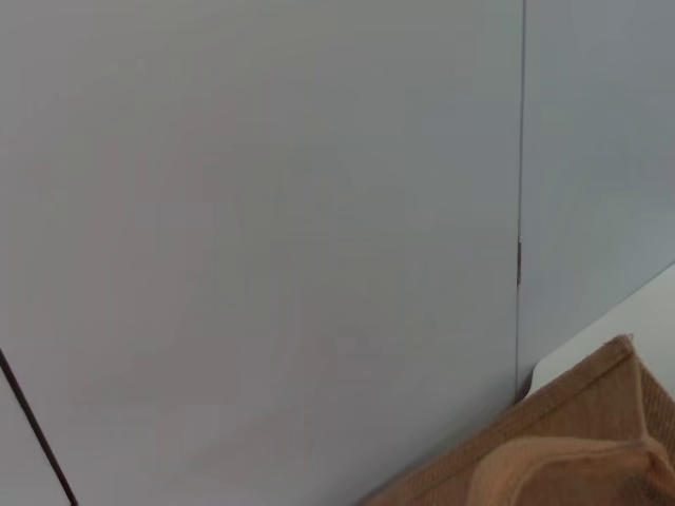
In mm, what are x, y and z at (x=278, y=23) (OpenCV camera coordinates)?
(-27, -122, 340)

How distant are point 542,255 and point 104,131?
404mm

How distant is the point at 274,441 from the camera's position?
45.6cm

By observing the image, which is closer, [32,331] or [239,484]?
[32,331]

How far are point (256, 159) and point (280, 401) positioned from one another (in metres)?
0.17

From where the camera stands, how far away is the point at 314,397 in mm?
465

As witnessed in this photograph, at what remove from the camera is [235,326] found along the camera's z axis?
39.7 cm

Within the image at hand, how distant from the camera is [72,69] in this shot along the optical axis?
0.948 ft

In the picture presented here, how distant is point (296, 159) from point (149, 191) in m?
0.09

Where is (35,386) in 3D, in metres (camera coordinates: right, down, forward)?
(-0.151, 0.067, 0.332)

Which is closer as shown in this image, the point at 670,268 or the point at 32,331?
the point at 32,331

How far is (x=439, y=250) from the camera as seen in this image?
487 mm

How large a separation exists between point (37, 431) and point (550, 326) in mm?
468

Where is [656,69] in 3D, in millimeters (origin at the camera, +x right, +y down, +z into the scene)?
(288, -166, 574)

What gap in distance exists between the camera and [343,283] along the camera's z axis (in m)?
0.44

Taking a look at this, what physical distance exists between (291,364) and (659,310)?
17.85 inches

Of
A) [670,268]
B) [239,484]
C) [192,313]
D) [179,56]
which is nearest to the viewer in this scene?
[179,56]

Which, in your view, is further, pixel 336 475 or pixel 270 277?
pixel 336 475

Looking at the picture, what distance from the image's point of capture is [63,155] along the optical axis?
30.0 centimetres

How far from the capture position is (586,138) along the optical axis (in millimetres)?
550

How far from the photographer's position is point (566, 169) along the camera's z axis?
549 millimetres

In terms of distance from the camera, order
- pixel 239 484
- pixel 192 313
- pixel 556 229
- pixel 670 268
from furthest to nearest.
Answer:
pixel 670 268 > pixel 556 229 > pixel 239 484 > pixel 192 313

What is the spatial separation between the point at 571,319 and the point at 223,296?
409 mm
